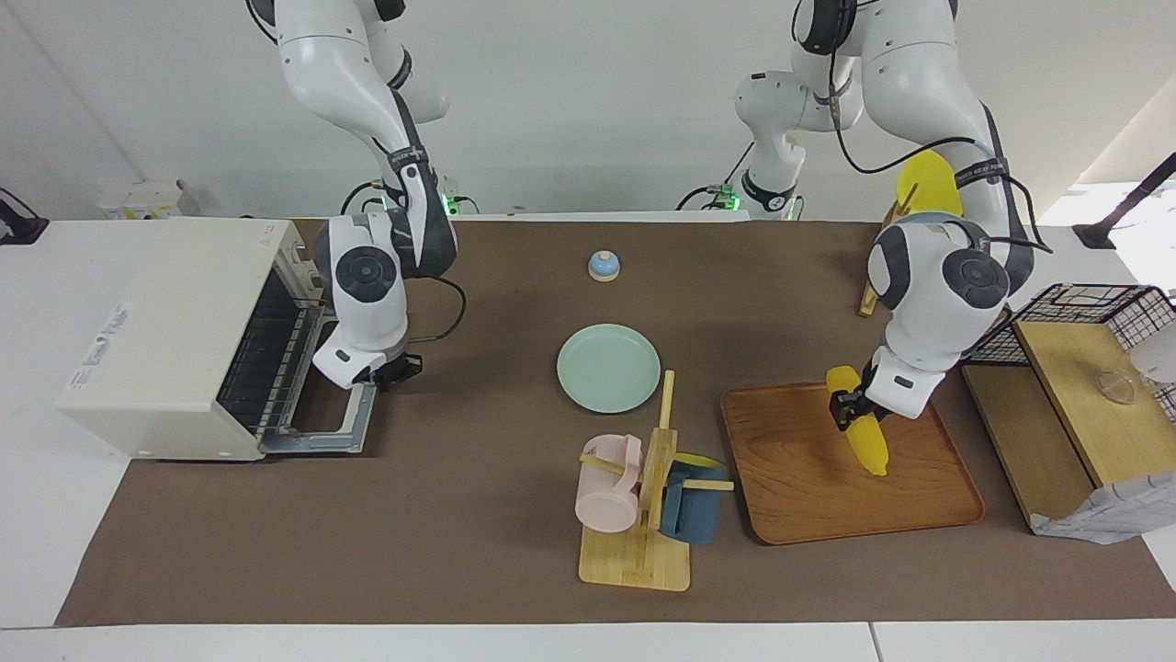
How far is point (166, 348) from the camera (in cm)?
78.9
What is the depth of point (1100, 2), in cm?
151.5
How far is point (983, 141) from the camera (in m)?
0.696
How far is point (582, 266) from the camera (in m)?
1.168
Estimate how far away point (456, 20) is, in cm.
148.9
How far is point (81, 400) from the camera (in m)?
0.740
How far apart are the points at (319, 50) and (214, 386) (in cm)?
45.6
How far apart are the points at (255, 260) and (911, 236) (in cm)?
93.8
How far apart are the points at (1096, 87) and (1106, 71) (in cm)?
6.2
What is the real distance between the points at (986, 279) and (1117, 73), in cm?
172.0
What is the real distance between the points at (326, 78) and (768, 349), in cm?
82.4
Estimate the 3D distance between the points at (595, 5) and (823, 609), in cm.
144.0
